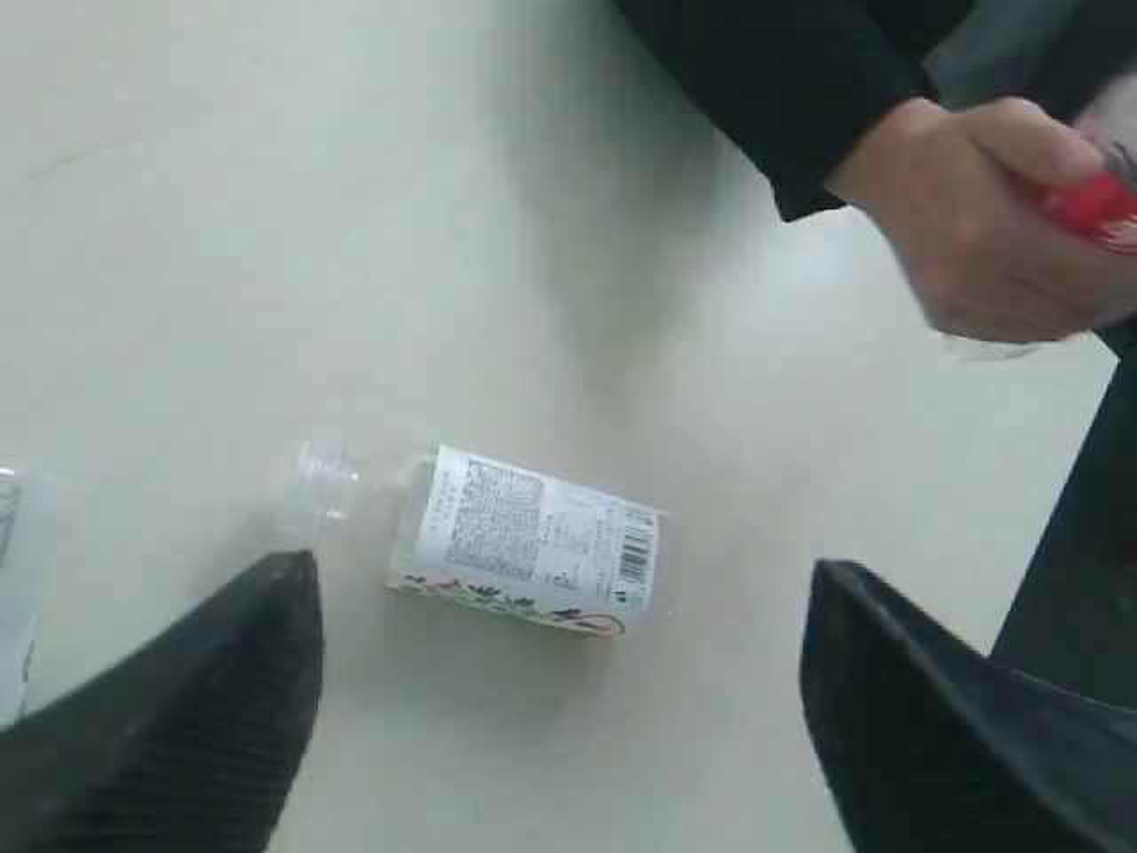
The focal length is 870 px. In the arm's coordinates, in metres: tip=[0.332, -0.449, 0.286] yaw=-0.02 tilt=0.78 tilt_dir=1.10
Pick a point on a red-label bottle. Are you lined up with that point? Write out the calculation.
Red-label bottle: at (1093, 199)
Spot straight below the gripper: (289, 666)
Offset right in the picture ≈ 0.208 m
Offset up in the picture ≈ 0.143 m
Picture right, in the arm's axes = (cos(yaw), sin(yaw)) = (cos(-0.02), sin(-0.02)) = (1.000, -0.020)
Picture up, in the arm's axes = (-sin(yaw), cos(yaw)) = (0.020, 1.000)
Move = offset right · picture right + offset up · picture up = 0.208 · (1.000, -0.020) + 0.143 · (0.020, 1.000) = (0.211, 0.139) m
Goal = tip + move = (0.332, -0.449) + (0.211, 0.139) = (0.543, -0.310) m
Length of the move = √(0.211² + 0.139²) = 0.253 m
Lined up (within 0.02 m)? 0.253 ≥ 0.02, so no
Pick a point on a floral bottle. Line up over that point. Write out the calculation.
Floral bottle: at (535, 542)
Spot straight below the gripper: (289, 666)
Offset right in the picture ≈ 0.089 m
Offset up in the picture ≈ 0.050 m
Picture right, in the arm's axes = (cos(yaw), sin(yaw)) = (cos(-0.02), sin(-0.02)) = (1.000, -0.020)
Picture up, in the arm's axes = (-sin(yaw), cos(yaw)) = (0.020, 1.000)
Move = offset right · picture right + offset up · picture up = 0.089 · (1.000, -0.020) + 0.050 · (0.020, 1.000) = (0.090, 0.048) m
Goal = tip + move = (0.332, -0.449) + (0.090, 0.048) = (0.422, -0.401) m
Length of the move = √(0.090² + 0.048²) = 0.102 m
Lined up to begin with (within 0.02 m)? 0.102 ≥ 0.02, so no
